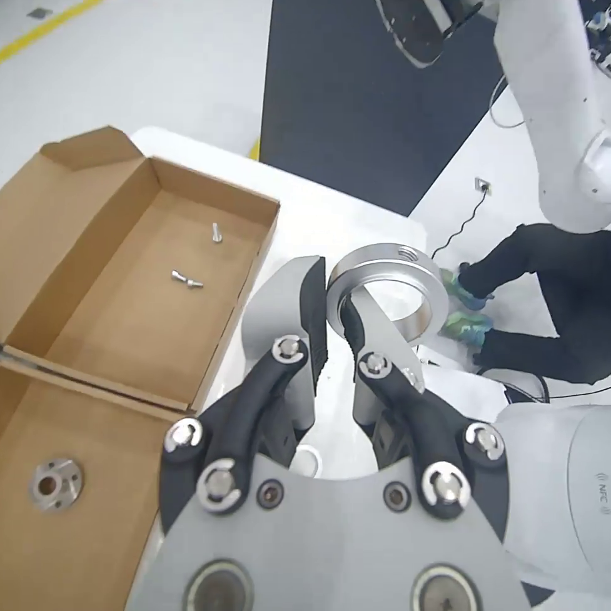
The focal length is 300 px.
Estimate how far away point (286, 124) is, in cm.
117.7
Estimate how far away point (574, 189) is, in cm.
38.4
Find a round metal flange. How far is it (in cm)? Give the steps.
Pixel: (55, 485)
Edge pixels: (30, 484), (82, 484)
Size in the image = 82 - 30 = 52 px
Physical size ~ 4.9 cm
Depth = focal length * physical size / size in the image = 300 * 4.9 / 52 = 28.3 cm
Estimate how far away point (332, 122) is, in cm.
111.9
